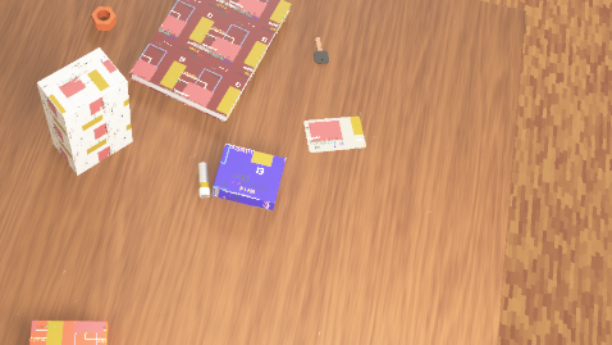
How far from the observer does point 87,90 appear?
39.45 inches

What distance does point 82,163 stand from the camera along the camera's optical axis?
1.104 meters

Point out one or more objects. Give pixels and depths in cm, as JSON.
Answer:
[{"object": "nut", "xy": [104, 23], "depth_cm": 122.2}, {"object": "card", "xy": [334, 134], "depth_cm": 121.3}]

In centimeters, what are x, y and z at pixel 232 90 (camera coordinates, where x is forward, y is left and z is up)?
(120.2, 10.9, 12.1)

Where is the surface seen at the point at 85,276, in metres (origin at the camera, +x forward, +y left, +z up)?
(1.058, 0.293, -0.138)

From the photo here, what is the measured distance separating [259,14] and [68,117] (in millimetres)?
401

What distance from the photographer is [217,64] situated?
1.218 metres

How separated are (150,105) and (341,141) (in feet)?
0.941

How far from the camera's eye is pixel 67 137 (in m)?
1.033

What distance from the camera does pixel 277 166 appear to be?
1144 mm

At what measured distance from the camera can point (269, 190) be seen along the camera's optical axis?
3.692ft

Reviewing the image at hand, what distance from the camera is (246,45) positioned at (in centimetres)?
124.1

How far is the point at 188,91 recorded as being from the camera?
119.0 centimetres
